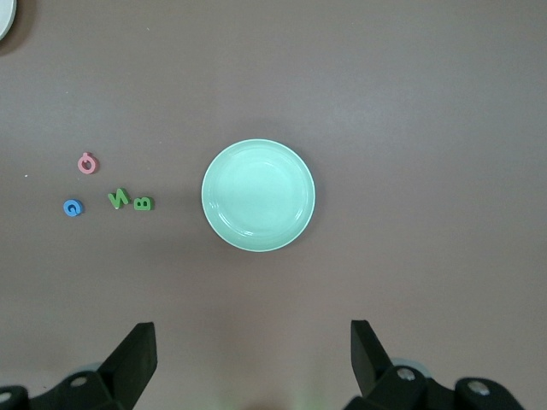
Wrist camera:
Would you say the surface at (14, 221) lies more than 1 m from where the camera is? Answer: no
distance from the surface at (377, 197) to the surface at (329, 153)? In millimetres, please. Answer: 117 mm
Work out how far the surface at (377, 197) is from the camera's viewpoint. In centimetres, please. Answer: 59.2 cm
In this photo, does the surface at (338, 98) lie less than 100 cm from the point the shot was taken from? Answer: yes
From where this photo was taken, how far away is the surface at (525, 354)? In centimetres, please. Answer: 63.0 cm
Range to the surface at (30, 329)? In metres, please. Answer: 0.672 m
